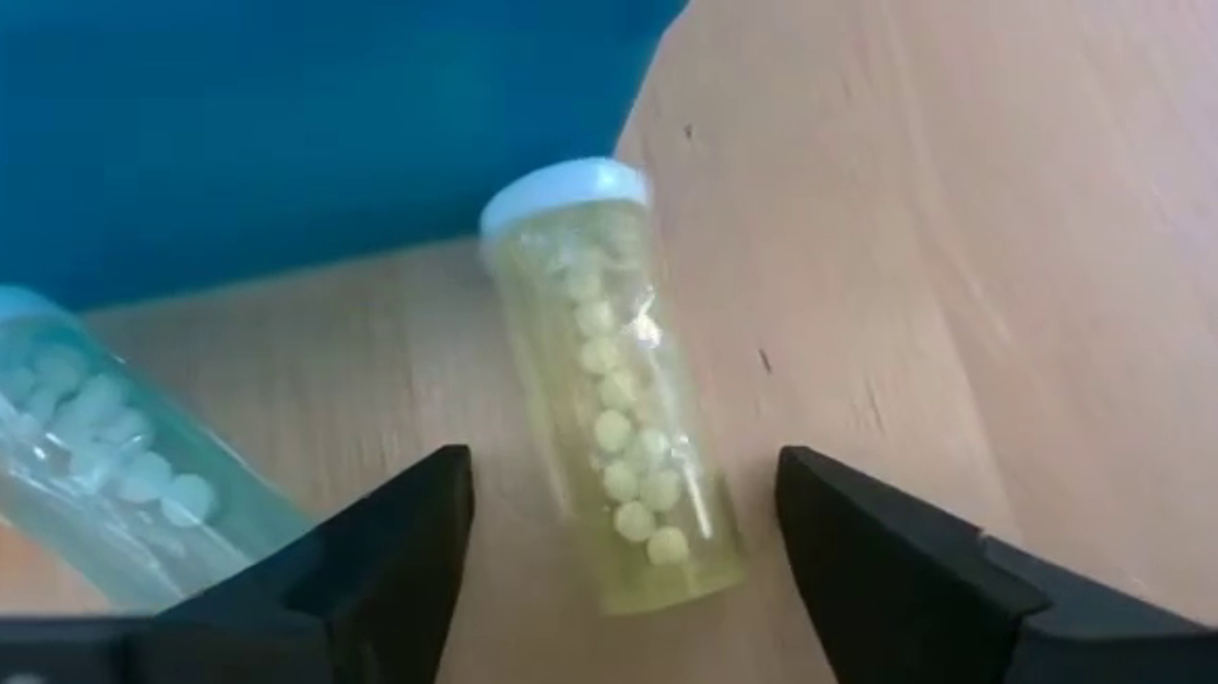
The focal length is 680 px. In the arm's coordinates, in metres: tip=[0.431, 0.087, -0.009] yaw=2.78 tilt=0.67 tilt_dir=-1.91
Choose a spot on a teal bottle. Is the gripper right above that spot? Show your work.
Teal bottle: pixel (84, 449)
Where the gripper would land: (634, 490)
Error right in the image ≈ -0.074 m
Error up in the image ≈ 0.002 m
Image right, in the arm's axes = (cos(yaw), sin(yaw)) = (cos(2.78), sin(2.78)) = (-0.935, 0.354)
Image up, in the arm's axes = (-sin(yaw), cos(yaw)) = (-0.354, -0.935)
Move = error right × image right + error up × image up = -0.074 × (-0.935, 0.354) + 0.002 × (-0.354, -0.935) = (0.068, -0.028) m
New position = tip + move = (0.431, 0.087) + (0.068, -0.028) = (0.499, 0.059) m
Distance to move = √(0.068² + (-0.028)²) = 0.074 m
Lined up (within 0.02 m)? 0.074 ≥ 0.02, so no
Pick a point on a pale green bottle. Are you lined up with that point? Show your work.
Pale green bottle: pixel (614, 416)
Where the gripper would land: (634, 490)
Error right in the image ≈ -0.003 m
Error up in the image ≈ 0.011 m
Image right, in the arm's axes = (cos(yaw), sin(yaw)) = (cos(2.78), sin(2.78)) = (-0.935, 0.354)
Image up, in the arm's axes = (-sin(yaw), cos(yaw)) = (-0.354, -0.935)
Move = error right × image right + error up × image up = -0.003 × (-0.935, 0.354) + 0.011 × (-0.354, -0.935) = (-0.001, -0.011) m
New position = tip + move = (0.431, 0.087) + (-0.001, -0.011) = (0.430, 0.076) m
Distance to move = √((-0.001)² + (-0.011)²) = 0.011 m
Lined up (within 0.02 m)? 0.011 < 0.02, so yes
